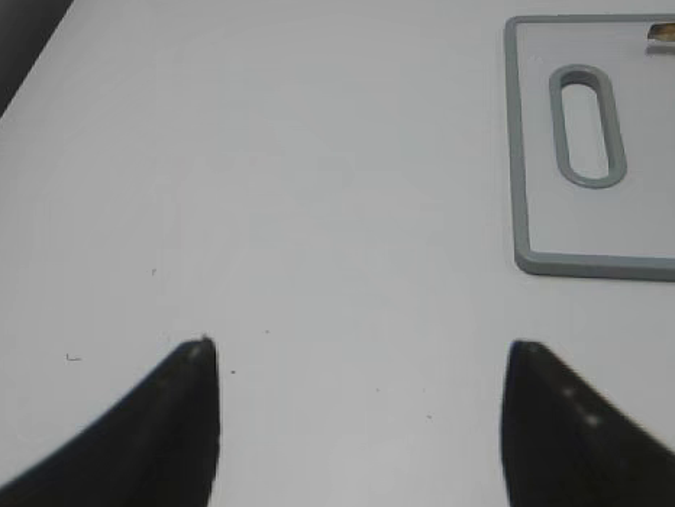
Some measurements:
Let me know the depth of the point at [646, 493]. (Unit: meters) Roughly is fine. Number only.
0.08
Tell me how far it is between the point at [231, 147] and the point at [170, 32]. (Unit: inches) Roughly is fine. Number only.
6
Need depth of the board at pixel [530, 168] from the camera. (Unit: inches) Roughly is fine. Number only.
17
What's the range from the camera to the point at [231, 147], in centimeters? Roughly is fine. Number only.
48
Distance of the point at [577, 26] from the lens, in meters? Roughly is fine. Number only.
0.51
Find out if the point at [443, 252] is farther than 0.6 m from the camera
no
